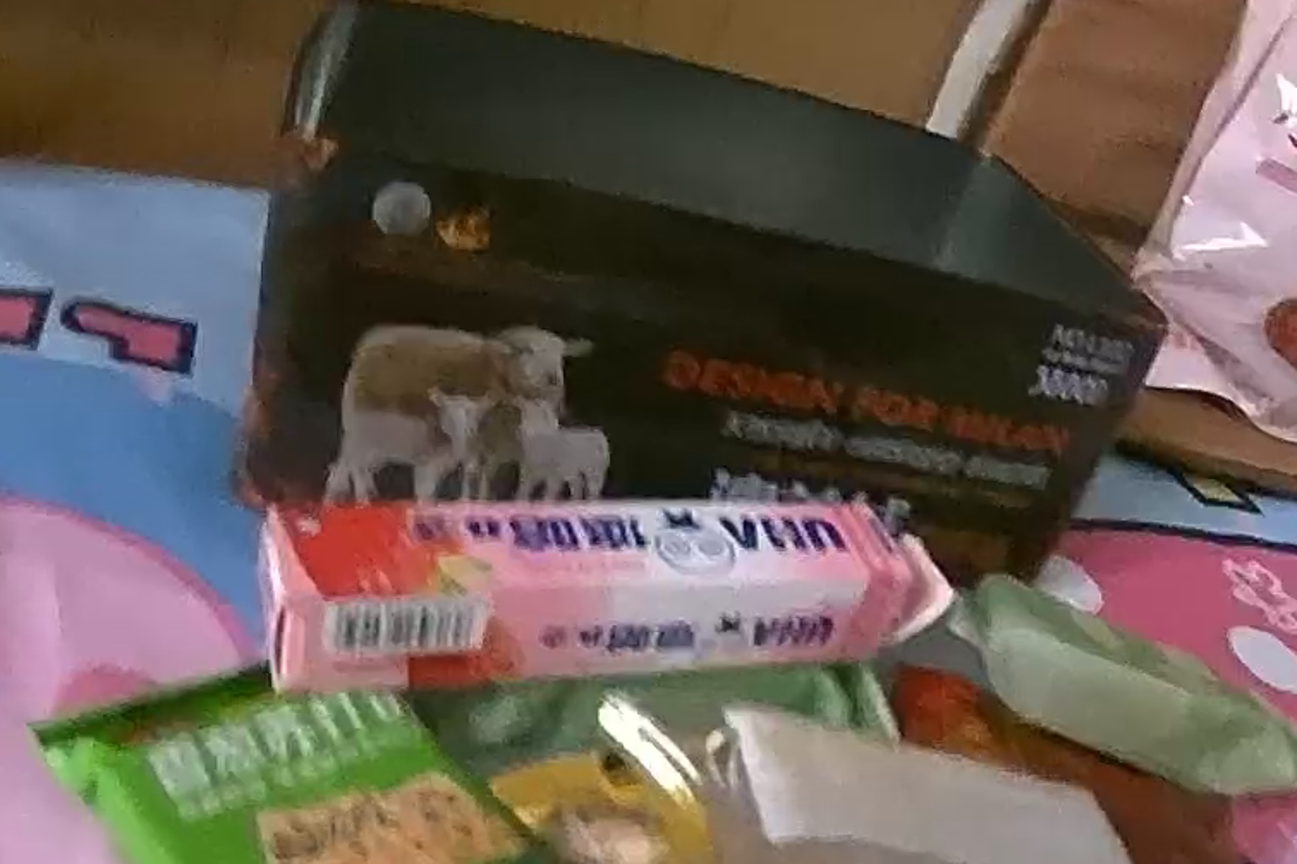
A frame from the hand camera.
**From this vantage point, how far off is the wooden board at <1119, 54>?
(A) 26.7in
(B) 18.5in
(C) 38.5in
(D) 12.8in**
B

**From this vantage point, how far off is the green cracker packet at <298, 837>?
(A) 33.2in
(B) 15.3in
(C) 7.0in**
C

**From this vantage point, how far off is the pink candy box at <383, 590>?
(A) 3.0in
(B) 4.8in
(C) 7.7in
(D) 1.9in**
C

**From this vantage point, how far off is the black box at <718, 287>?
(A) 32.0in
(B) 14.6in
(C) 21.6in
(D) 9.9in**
D

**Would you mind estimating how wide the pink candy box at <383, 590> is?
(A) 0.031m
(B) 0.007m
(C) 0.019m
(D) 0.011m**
A

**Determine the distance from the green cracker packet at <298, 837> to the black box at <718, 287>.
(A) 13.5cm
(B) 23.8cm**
A

